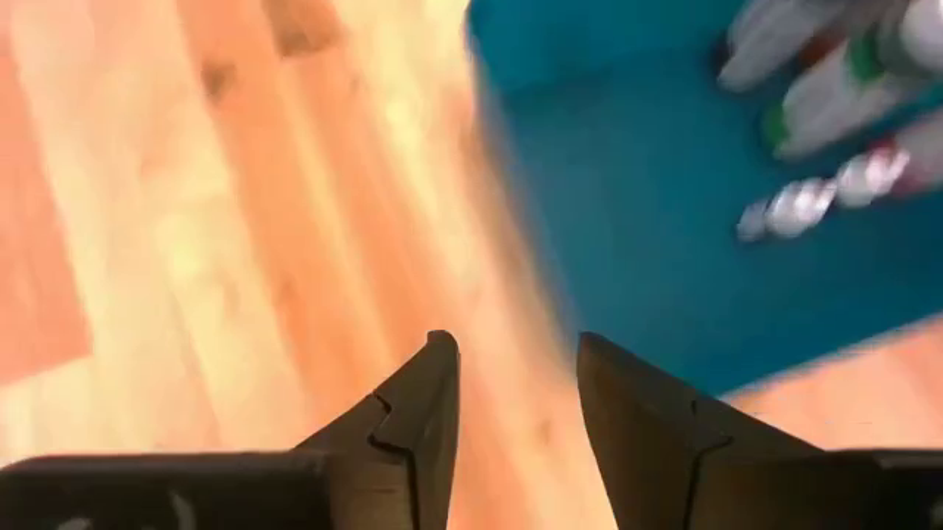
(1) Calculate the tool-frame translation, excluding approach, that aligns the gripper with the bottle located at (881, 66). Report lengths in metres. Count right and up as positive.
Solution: (0.153, 0.065)
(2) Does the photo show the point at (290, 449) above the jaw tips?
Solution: no
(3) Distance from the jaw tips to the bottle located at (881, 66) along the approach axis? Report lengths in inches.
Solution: 4.3
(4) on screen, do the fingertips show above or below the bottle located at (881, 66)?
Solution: below
